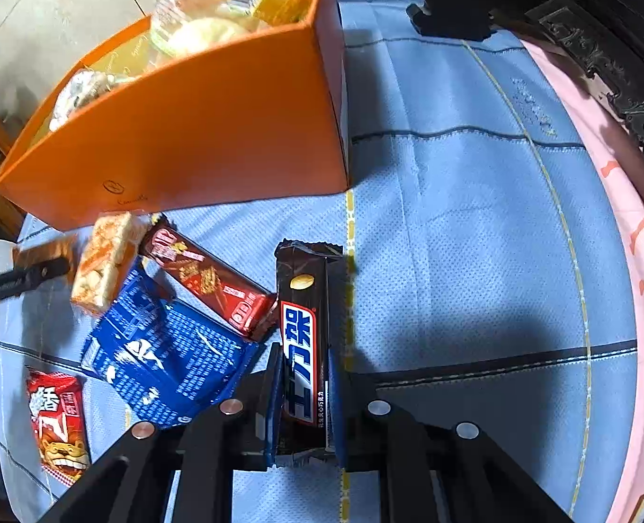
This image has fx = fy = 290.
1. Depth check: which is nearer the camera, the dark brown chocolate bar @ (302, 334) or the blue packet @ (172, 358)?
dark brown chocolate bar
2. Is the blue cloth @ (470, 240) nearer the camera than the orange box @ (191, 136) is?
no
3. does the red wafer bar @ (210, 282) sit further than 30 cm away from the lens
no
4. The spot at pixel (169, 402) closer than the rice-cracker packet @ (108, 259)?
yes
5. Calculate the distance from the spot at pixel (171, 419) to the red wafer bar @ (210, 282). (in cm)
8.4
6. By how much does the camera's distance to the spot at pixel (175, 296) exceed its distance to the spot at pixel (287, 417) in cm?
8.2
7. Tell me the distance from the viewpoint to the spot at pixel (171, 419). (in cm)
12.5
8. which one closer to camera, the spot at pixel (361, 425) or the spot at pixel (359, 233)?
spot at pixel (361, 425)
